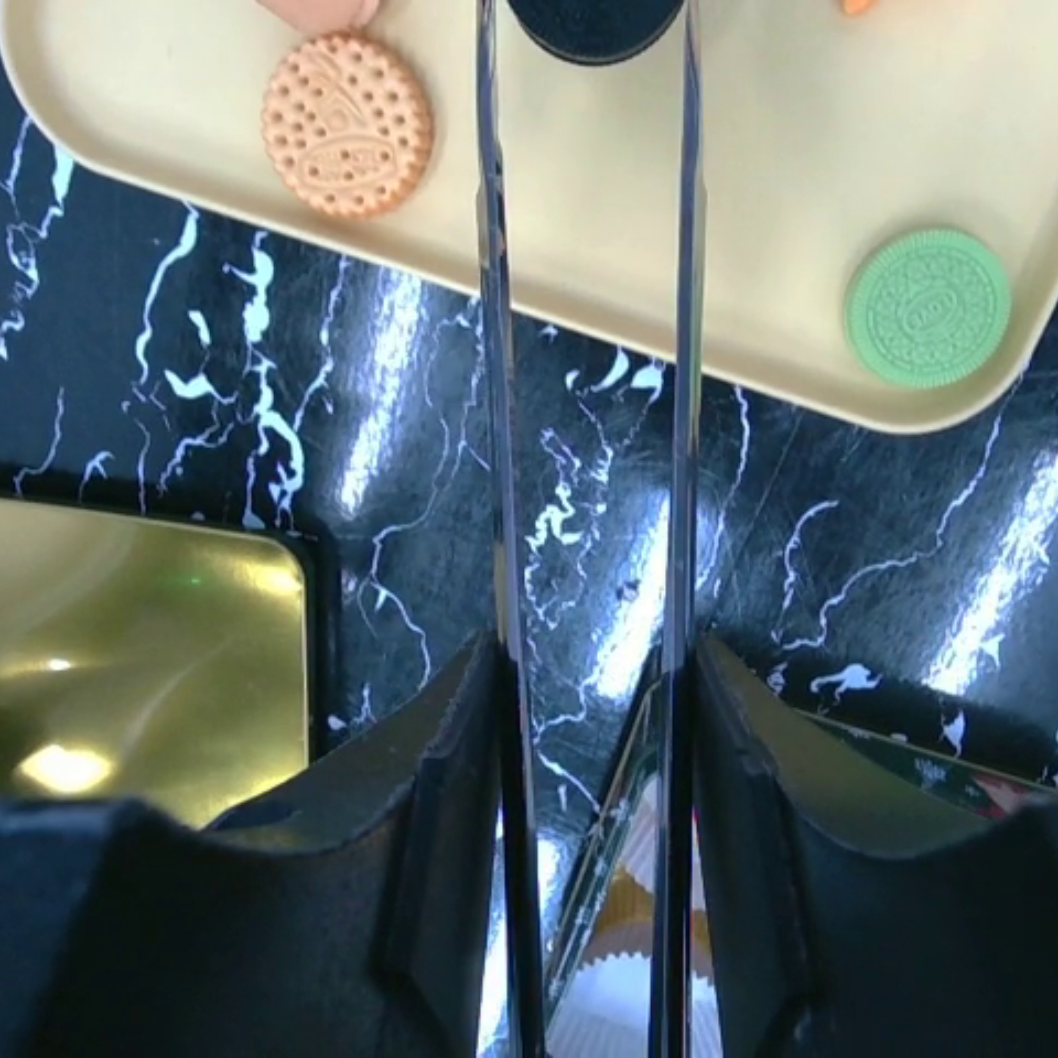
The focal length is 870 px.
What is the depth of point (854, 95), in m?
0.23
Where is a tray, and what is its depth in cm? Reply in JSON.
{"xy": [986, 120], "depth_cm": 23.2}
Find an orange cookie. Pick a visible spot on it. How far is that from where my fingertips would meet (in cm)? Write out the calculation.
Where the fingertips would meet: pixel (595, 651), depth ≈ 14.9 cm
Orange cookie: pixel (349, 137), depth ≈ 24.1 cm
Ahead = object depth - fingertip depth = 24.1 - 14.9 = 9.2 cm
Right of the fingertips ≈ -7.0 cm
Down from the fingertips ≈ -13.2 cm
Straight-line distance = √(ahead² + right² + down²) = √(9.2² + (-7.0)² + (-13.2)²) = 17.5 cm
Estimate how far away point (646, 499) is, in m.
0.28
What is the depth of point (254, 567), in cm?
30.4
